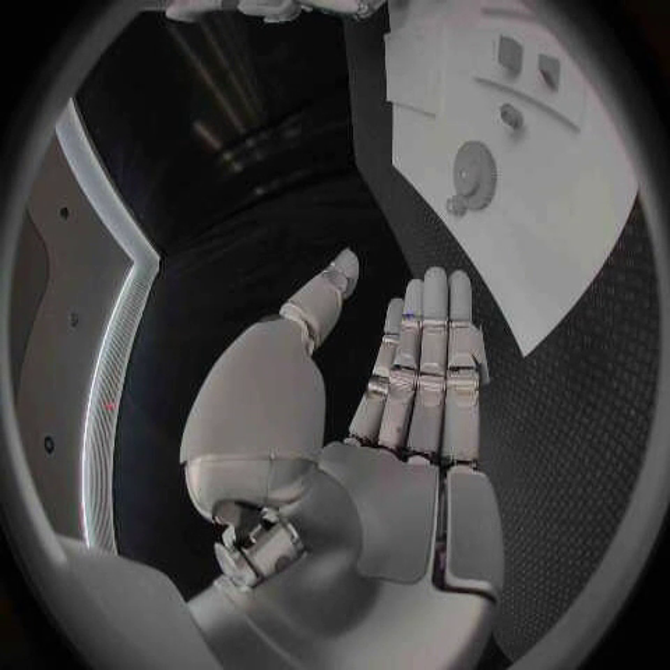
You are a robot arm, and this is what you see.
How far is the point at (330, 218) from me, looking through this camera? Reply in plain English.

The camera is 101.4 cm from the point at (330, 218).

Give me the depth of the point at (330, 201). Reply in plain English.

Looks like 108.1 cm.

Could you estimate how far the point at (492, 370) is from the camera? Reply in plain English.

20.5 cm, roughly.

Guess how far the point at (272, 200) is from the lens. Reply in plain English.

The point at (272, 200) sits about 116.2 cm away.

What's the z-distance of the point at (233, 240) from the camera? Reply in plain English.

Close to 106.4 cm.

How far back from the lens is the point at (184, 272)? Reply in plain English.

Roughly 103.4 cm.

